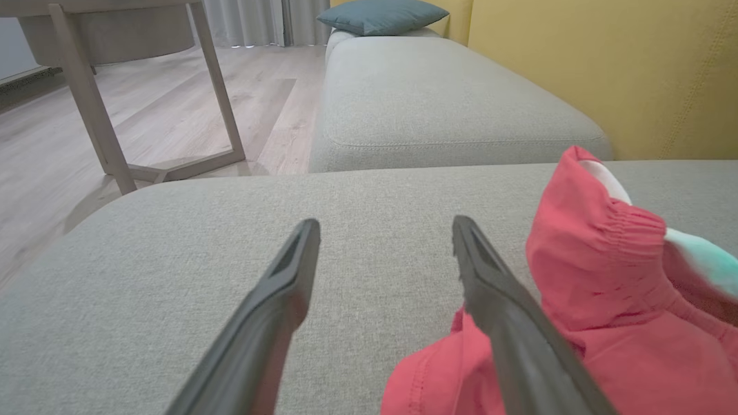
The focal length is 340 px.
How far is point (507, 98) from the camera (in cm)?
68.7
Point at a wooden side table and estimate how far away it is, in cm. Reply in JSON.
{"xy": [94, 26], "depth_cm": 68.8}
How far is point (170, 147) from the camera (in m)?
1.331
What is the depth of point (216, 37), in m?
3.272
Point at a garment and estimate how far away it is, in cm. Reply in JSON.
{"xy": [591, 280], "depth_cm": 15.2}
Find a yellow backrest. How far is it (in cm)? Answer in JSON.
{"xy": [632, 38], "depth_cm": 61.3}
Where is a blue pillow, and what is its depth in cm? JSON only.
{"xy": [381, 13], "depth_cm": 152.4}
